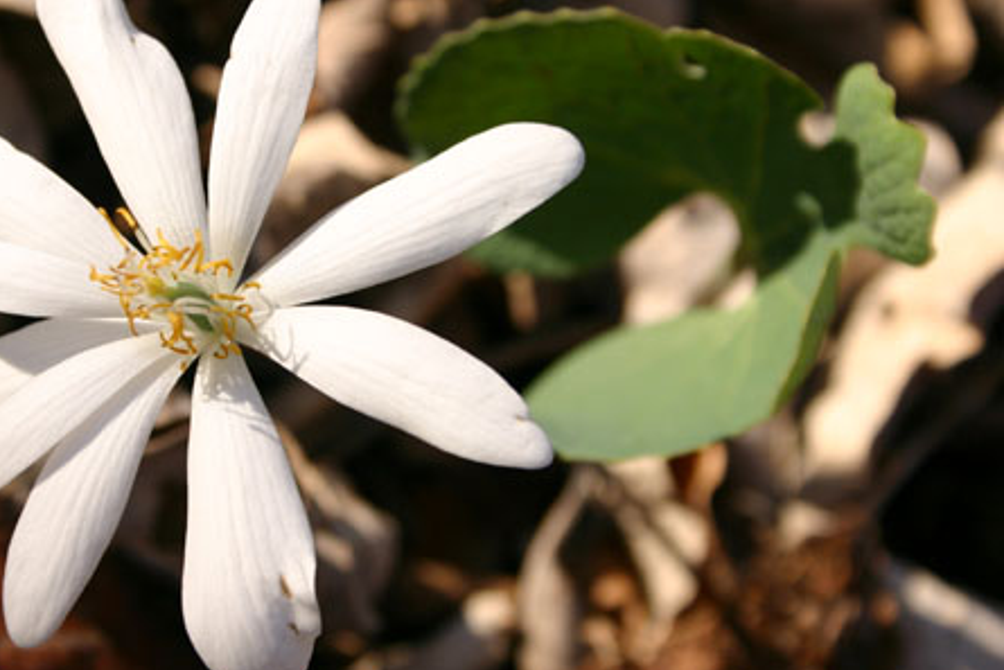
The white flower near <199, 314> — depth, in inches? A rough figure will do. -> 5
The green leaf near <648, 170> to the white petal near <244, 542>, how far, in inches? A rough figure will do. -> 2
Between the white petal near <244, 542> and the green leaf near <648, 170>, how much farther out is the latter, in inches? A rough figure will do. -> 1
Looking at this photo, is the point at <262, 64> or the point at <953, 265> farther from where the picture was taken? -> point at <953, 265>
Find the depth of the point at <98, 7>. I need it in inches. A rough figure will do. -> 5
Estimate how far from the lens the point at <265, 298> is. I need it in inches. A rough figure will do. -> 5
